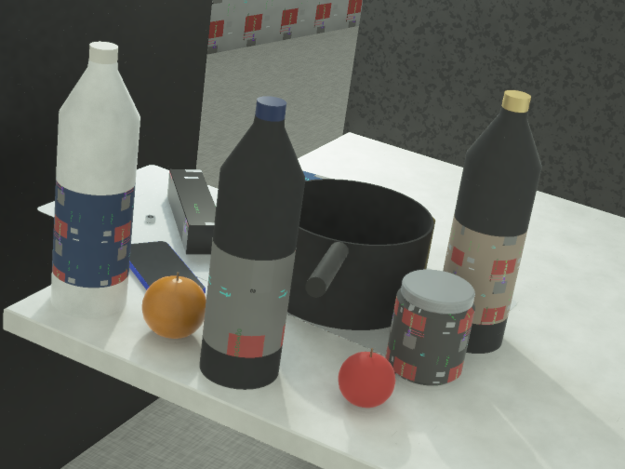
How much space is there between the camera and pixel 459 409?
127.4 cm

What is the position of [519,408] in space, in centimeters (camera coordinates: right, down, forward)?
(23.0, 19.4, 129.2)

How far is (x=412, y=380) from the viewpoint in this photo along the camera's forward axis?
4.279ft

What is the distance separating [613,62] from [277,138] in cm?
81.9

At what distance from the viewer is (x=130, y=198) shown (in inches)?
51.95

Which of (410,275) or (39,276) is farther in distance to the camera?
(39,276)

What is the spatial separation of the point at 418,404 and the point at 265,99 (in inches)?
14.74

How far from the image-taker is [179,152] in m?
2.200

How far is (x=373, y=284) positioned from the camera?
4.530 ft

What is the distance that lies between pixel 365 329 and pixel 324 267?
197 millimetres

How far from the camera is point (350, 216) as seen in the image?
155.1 cm

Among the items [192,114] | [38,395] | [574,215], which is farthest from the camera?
[192,114]

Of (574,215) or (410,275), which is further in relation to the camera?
(574,215)

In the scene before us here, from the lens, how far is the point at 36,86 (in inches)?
69.97

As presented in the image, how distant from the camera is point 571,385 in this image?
4.438 feet

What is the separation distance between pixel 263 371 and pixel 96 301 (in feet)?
0.738

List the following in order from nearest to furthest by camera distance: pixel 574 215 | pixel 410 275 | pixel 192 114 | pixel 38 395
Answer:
pixel 410 275 → pixel 574 215 → pixel 38 395 → pixel 192 114

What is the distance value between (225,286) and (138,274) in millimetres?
269

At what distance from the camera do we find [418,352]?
4.228 feet

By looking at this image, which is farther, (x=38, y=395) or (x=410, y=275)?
(x=38, y=395)

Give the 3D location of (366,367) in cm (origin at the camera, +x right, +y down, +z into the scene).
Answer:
(5.7, 13.9, 122.7)

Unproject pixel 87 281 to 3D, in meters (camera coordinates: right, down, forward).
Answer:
(-0.254, 0.053, 1.330)

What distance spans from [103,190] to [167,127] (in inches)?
33.98
